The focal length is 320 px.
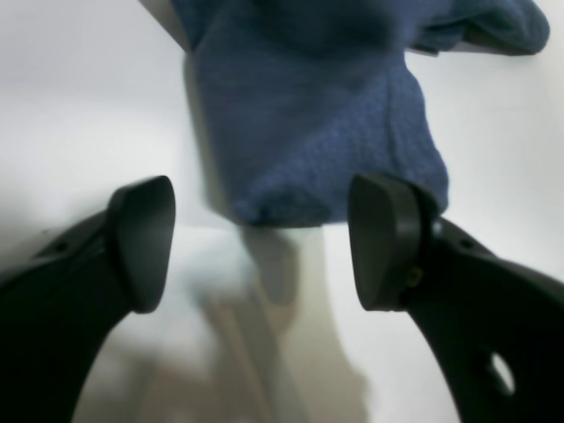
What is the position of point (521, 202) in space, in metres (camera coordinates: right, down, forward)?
(0.125, -0.005, 0.171)

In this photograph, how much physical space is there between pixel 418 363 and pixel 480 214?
8.1cm

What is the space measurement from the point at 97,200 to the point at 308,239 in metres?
0.097

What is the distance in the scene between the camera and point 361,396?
0.415 ft

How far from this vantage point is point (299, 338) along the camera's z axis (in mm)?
132

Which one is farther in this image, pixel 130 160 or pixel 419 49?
pixel 419 49

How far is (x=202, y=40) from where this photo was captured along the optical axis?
174mm

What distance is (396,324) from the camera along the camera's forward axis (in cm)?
14.2

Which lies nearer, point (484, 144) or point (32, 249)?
point (32, 249)

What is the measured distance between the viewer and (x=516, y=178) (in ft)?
0.580

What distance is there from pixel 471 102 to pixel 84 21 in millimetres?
235

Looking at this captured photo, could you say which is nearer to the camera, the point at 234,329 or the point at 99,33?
the point at 234,329

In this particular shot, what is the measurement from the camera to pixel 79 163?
0.145m

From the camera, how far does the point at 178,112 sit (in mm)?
164

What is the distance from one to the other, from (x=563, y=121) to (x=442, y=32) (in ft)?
0.300

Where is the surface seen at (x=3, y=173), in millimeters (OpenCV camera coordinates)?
(-126, -17, 138)

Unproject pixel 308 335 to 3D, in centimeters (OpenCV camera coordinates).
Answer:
(1.1, 5.2, 13.3)

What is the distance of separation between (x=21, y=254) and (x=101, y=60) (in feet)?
0.362

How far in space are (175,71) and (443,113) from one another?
0.155 meters

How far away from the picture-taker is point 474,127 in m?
0.188

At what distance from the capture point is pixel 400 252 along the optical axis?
0.253 feet
